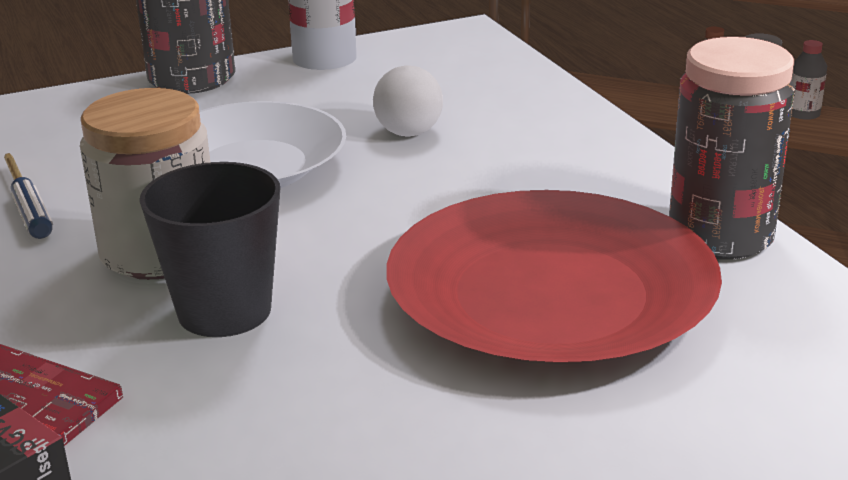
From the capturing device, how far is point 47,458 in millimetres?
600

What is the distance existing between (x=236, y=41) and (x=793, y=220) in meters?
1.534

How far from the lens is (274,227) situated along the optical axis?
0.751 meters

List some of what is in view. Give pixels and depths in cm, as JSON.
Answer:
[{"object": "jar", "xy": [129, 162], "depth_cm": 78.0}, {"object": "ball", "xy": [407, 100], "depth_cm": 97.8}]

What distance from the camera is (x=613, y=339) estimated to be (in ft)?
2.433

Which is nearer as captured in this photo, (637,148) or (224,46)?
(637,148)

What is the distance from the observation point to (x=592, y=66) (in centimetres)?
298.9

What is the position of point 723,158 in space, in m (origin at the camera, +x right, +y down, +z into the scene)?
(0.190, -0.052, 0.793)

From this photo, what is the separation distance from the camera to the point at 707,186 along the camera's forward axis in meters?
0.807

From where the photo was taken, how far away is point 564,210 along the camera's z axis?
86.6cm

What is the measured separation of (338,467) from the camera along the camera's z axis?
657 millimetres

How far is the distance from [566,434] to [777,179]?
0.818ft

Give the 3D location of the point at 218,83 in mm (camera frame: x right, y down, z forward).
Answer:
(-182, -139, 1105)

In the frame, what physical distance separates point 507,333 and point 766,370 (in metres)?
0.153

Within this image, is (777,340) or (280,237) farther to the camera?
(280,237)

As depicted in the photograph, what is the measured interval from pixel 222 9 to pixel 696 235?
48.5 cm

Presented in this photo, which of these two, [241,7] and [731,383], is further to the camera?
[241,7]

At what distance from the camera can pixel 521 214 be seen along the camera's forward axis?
865 mm
